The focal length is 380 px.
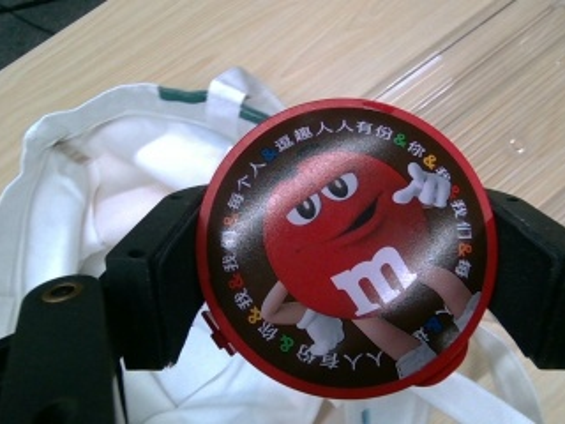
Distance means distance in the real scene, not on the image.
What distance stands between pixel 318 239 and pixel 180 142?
22.3 cm

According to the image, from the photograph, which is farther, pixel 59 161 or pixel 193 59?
pixel 193 59

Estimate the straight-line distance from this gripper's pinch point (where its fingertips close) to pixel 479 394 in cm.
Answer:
15.3

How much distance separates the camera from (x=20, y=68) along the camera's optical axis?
36.6 cm

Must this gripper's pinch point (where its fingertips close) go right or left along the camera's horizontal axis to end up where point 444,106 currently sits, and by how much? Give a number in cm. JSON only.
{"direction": "right", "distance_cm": 11.6}

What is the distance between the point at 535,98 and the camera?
0.990ft

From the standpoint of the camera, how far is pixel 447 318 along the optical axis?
0.08m

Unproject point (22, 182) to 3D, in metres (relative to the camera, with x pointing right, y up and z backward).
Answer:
(-0.162, 0.018, -0.253)

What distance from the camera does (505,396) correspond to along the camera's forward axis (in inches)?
9.29

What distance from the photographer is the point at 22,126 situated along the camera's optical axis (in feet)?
1.16

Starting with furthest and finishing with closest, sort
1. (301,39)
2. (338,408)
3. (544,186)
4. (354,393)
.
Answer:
(301,39)
(544,186)
(338,408)
(354,393)

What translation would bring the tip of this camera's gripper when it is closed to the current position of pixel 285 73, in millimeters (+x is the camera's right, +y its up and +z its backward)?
(-16, 123, -224)

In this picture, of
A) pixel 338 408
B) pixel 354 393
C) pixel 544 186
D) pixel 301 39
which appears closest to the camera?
pixel 354 393

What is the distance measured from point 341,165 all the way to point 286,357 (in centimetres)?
4.2

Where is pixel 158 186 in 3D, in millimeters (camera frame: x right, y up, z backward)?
(-93, 19, -299)

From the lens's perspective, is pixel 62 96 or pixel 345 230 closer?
pixel 345 230

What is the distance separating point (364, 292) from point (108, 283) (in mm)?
49

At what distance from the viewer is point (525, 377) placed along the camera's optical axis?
0.745ft

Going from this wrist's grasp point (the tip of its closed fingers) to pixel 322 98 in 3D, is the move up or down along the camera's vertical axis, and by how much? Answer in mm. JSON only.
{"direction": "up", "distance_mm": 99}

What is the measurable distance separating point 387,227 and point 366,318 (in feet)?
0.06

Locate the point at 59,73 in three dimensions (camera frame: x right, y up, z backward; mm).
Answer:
(-200, 125, -361)

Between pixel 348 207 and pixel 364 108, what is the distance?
2.1 cm

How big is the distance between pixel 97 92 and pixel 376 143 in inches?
13.37

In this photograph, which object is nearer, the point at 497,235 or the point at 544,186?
the point at 497,235

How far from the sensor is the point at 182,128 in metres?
0.28

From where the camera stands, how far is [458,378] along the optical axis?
194 mm

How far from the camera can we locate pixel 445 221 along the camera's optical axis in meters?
0.08
